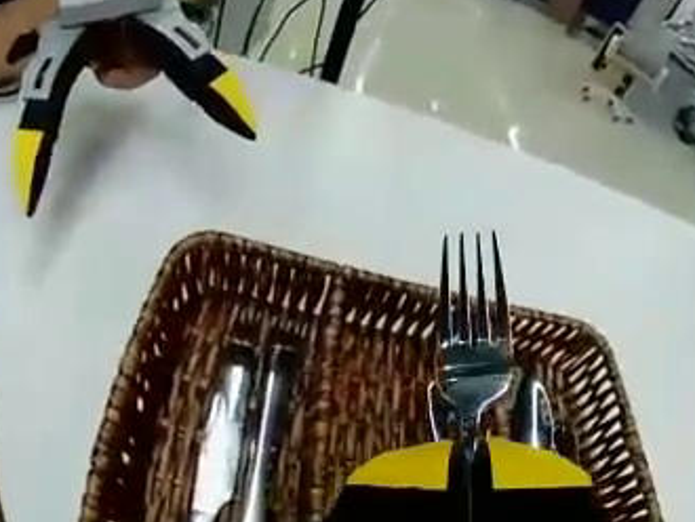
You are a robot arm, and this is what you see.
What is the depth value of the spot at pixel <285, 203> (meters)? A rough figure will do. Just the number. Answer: 0.33
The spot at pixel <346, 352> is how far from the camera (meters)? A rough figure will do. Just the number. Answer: 0.25
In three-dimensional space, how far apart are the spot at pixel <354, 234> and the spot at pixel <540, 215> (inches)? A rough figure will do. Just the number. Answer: 8
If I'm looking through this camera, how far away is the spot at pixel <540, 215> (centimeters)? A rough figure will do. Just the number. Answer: 41
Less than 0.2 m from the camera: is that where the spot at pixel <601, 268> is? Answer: No
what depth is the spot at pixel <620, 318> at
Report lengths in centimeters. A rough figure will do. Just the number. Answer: 34
